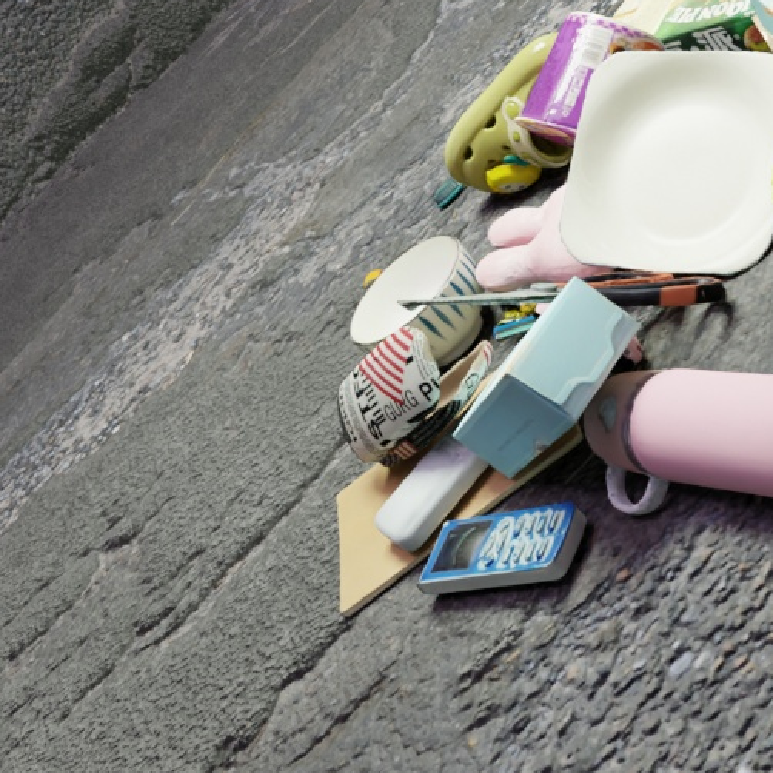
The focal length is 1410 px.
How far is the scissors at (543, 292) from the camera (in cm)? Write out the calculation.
Edge pixels: (399, 300), (725, 298)
Real span parallel to the image plane ≈ 20.9 cm
Span in pixels = √((725 - 399)² + (300 - 298)²) = 326 px
Distance = focal length × real span / span in pixels = 1410 × 20.9 / 326 = 90.4 cm
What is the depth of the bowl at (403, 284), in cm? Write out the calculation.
Edge pixels: (350, 321), (483, 321)
Real span parallel to the image plane ≈ 10.7 cm
Span in pixels = 483 - 350 = 133 px
Distance = focal length × real span / span in pixels = 1410 × 10.7 / 133 = 113.4 cm
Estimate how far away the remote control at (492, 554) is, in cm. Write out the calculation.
Edge pixels: (427, 559), (582, 537)
Real span parallel to the image plane ≈ 9.8 cm
Span in pixels = √((582 - 427)² + (559 - 537)²) = 157 px
Distance = focal length × real span / span in pixels = 1410 × 9.8 / 157 = 88.0 cm
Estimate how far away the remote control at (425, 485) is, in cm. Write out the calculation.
Edge pixels: (467, 447), (391, 542)
Real span parallel to the image plane ≈ 8.4 cm
Span in pixels = √((467 - 391)² + (542 - 447)²) = 122 px
Distance = focal length × real span / span in pixels = 1410 × 8.4 / 122 = 97.1 cm
